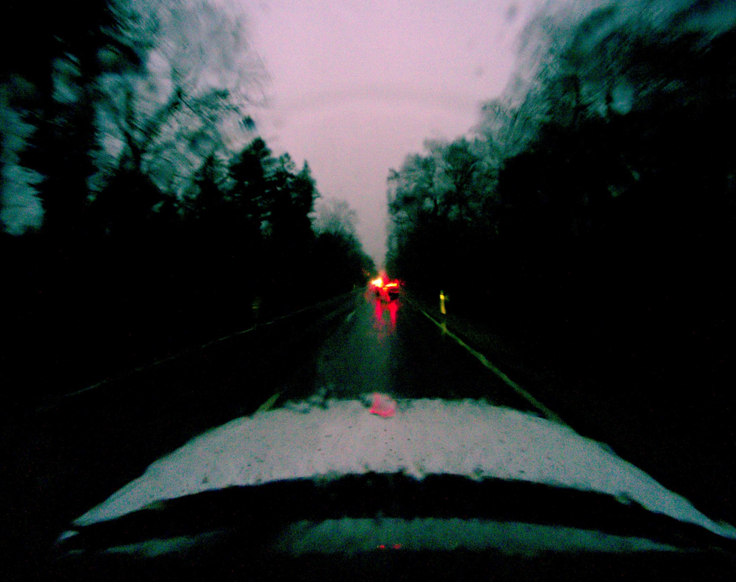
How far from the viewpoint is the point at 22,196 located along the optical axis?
1105cm

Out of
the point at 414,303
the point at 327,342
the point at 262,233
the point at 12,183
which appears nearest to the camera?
the point at 327,342

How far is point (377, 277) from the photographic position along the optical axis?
91.1 feet

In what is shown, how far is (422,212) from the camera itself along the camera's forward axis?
40.2 meters

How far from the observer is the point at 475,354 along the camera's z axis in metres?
6.57

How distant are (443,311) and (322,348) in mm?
8197

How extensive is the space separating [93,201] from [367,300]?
18.4 meters

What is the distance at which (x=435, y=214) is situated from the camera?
3854cm

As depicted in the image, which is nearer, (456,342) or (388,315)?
(456,342)

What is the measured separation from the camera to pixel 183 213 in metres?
27.4

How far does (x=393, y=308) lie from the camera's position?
2768 centimetres

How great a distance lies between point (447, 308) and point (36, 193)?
1557cm

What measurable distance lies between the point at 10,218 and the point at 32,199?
90cm

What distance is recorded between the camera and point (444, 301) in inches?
565

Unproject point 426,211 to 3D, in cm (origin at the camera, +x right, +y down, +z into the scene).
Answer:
(765, -1001, 4021)

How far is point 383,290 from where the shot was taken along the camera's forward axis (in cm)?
2772

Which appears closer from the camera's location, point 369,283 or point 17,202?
point 17,202

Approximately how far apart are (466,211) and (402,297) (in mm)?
11757

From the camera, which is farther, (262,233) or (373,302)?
(262,233)

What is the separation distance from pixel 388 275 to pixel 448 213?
585 inches

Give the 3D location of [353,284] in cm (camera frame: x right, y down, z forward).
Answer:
(-251, -127, 6385)

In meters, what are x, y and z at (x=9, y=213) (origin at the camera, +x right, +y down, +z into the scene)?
(-11.76, -2.53, 11.09)

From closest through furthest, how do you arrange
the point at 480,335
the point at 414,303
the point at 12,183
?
the point at 480,335 → the point at 12,183 → the point at 414,303
